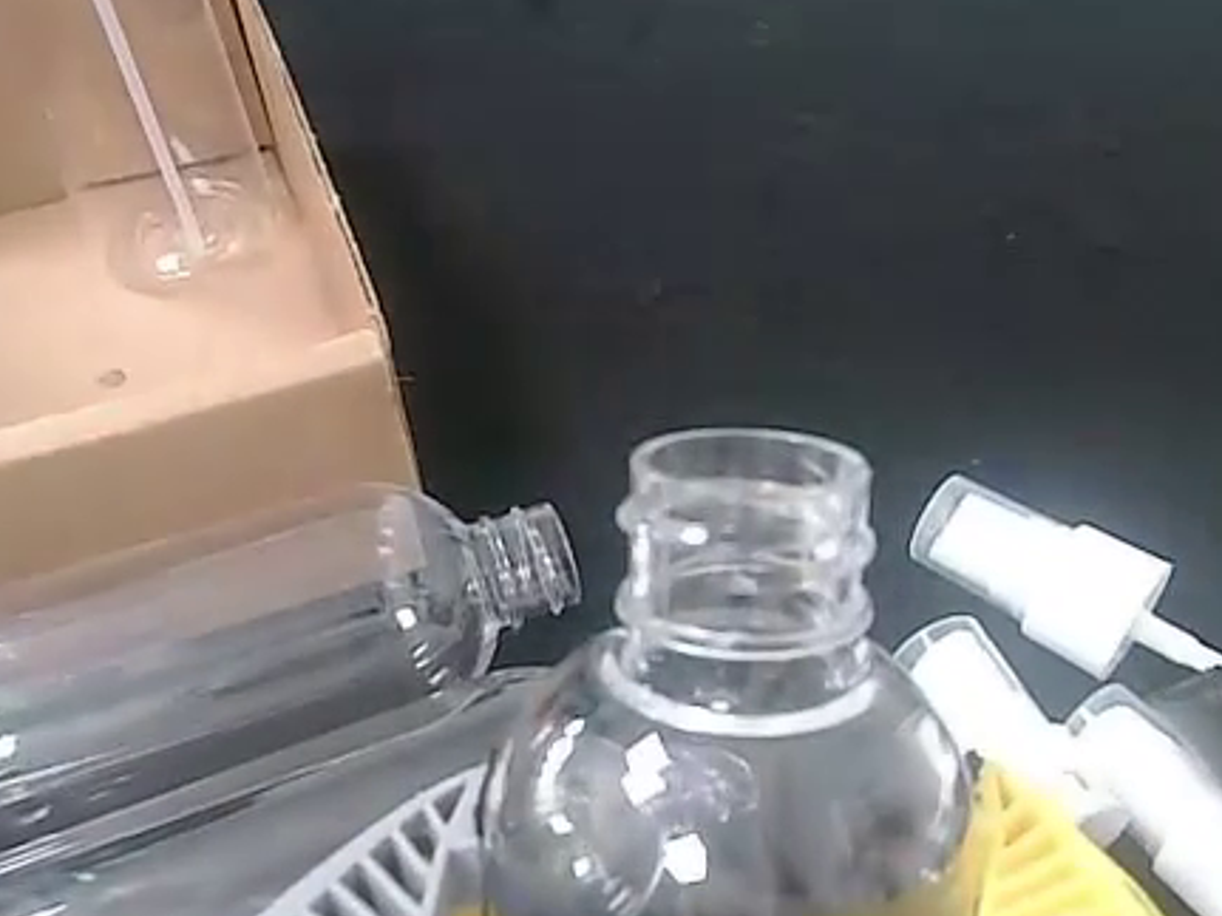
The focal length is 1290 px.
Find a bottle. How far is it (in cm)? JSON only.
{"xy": [727, 769], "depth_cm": 10.5}
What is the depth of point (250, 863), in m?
0.190
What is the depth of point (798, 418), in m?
0.277
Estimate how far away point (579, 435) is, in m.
0.276
